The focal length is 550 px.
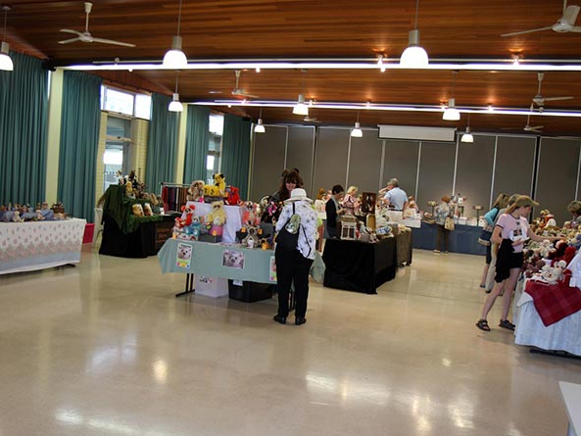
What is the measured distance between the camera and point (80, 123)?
970 cm

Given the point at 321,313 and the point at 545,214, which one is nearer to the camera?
the point at 321,313

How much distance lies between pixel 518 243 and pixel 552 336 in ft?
2.98

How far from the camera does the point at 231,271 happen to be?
5.56 m

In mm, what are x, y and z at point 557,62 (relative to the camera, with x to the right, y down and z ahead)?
(3157, -1839, 6486)

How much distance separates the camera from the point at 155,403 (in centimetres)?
323

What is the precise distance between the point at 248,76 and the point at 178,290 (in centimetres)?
502

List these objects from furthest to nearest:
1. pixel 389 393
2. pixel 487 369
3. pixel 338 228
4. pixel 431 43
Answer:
pixel 338 228 > pixel 431 43 > pixel 487 369 > pixel 389 393

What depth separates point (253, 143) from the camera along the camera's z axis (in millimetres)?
16106

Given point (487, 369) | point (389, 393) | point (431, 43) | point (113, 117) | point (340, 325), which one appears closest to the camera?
point (389, 393)

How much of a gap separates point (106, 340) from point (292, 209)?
1922 mm

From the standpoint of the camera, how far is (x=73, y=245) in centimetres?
724

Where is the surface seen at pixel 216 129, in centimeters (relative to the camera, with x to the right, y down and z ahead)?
(-197, -234, 1466)

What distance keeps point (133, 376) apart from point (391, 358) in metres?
2.00

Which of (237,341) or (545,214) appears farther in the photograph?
(545,214)

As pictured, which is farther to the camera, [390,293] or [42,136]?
[42,136]

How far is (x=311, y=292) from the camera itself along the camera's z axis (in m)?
6.80

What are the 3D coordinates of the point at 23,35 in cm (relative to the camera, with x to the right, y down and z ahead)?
(-386, -263, 801)

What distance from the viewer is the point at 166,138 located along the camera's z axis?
39.5ft

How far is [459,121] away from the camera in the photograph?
547 inches

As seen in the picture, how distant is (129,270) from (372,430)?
505cm

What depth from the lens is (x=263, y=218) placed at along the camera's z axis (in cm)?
607

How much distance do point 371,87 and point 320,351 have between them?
6.66 metres
